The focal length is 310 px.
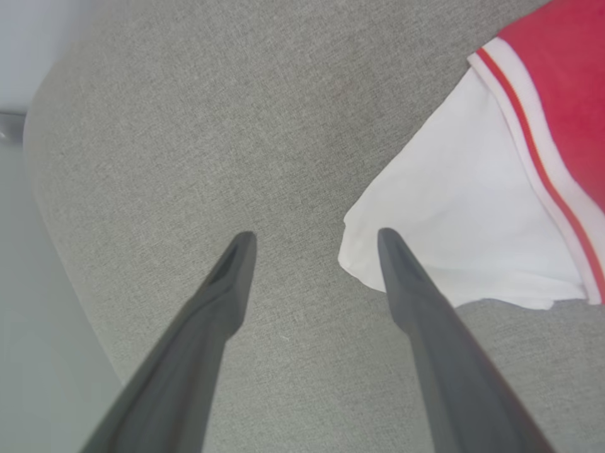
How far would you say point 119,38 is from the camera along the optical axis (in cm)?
21.8

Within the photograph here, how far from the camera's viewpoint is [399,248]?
9.1 centimetres

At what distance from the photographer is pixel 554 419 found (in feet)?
0.519

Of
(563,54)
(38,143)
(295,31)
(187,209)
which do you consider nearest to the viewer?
(563,54)

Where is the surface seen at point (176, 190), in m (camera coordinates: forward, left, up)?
(0.212, 0.085, 0.024)

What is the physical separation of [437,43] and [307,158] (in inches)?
3.56

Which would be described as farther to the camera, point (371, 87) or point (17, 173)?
point (17, 173)

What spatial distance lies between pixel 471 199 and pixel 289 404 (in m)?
0.176

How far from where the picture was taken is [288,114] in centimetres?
17.7

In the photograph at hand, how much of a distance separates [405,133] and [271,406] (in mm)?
199

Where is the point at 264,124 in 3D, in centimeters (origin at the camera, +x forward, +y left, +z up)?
(18.3, 2.3, 6.1)

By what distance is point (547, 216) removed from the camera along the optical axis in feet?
0.457

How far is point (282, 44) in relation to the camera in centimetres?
17.4

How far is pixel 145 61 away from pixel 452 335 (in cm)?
24.3

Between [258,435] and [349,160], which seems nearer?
[349,160]

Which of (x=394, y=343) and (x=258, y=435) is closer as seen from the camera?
(x=394, y=343)

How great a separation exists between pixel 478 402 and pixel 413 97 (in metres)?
0.143

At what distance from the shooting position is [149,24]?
207 mm

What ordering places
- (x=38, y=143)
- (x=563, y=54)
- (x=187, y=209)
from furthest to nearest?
(x=38, y=143), (x=187, y=209), (x=563, y=54)

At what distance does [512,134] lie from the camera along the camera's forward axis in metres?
0.138

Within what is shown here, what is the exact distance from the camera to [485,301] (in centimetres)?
15.7

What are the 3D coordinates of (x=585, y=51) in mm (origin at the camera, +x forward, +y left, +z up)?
(122, -130, 81)

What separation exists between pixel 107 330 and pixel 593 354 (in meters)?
0.337
